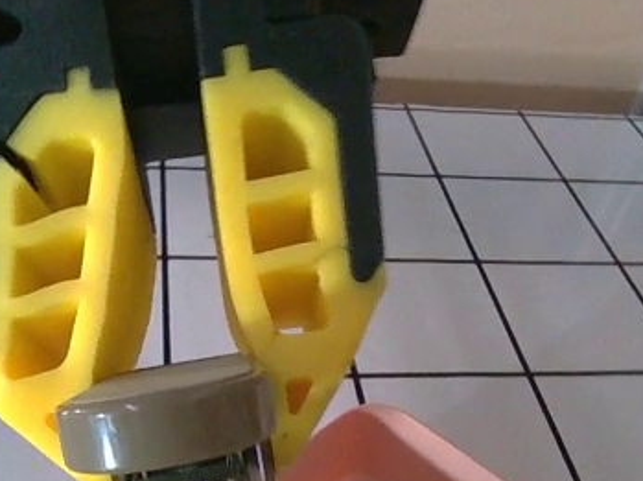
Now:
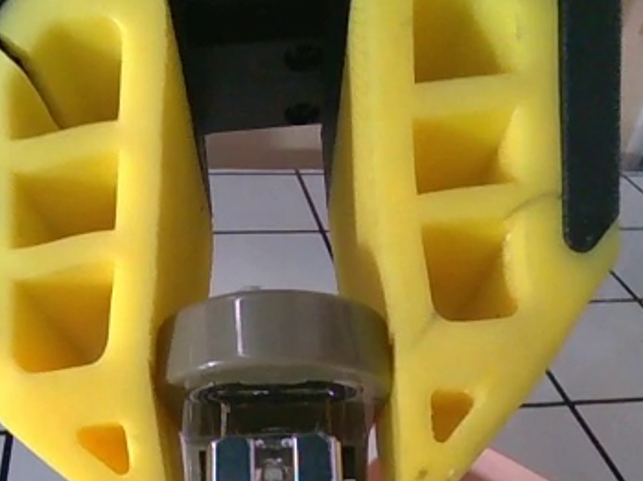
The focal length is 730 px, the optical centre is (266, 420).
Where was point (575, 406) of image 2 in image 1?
[534, 377]
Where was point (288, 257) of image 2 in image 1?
hidden
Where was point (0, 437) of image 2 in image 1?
out of view
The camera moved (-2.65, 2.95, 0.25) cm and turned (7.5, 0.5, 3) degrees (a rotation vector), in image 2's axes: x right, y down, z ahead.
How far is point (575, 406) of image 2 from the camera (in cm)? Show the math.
Match in image 1: (534, 377)
Lens distortion: small
Corrected for the turn = (534, 377) rotated by (-7.5, -0.5, -3) degrees = (527, 459)
Disparity in y = 459 - 406 = 53 px
Pixels from centre = 459 - 420 = 39 px
Depth = (focal length × move down - pixels from centre × move ahead) / disparity = (730 × 2.95 - 39 × 0.25) / 53 = (2153.5 - 9.75) / 53 = 2143.75 / 53 = 40.4 cm
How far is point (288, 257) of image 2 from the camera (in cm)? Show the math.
Match in image 1: hidden, so can't triangulate
Depth by eye ≈ 50.6 cm
